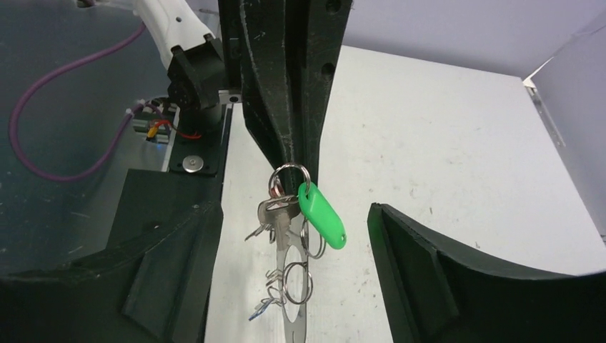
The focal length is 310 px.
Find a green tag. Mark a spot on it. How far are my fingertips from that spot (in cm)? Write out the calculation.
Where the fingertips would meet: pixel (294, 209), depth ≈ 14.9 cm
Green tag: pixel (321, 214), depth ≈ 16.8 cm
Forward = object depth - fingertip depth = 16.8 - 14.9 = 1.9 cm
Right of the fingertips ≈ 1.4 cm
Down from the fingertips ≈ 0.5 cm
Distance = sqrt(forward^2 + right^2 + down^2) = sqrt(1.9^2 + 1.4^2 + 0.5^2) = 2.4 cm
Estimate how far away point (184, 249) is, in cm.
10.1
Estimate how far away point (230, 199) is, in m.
0.46
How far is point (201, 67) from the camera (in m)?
0.38
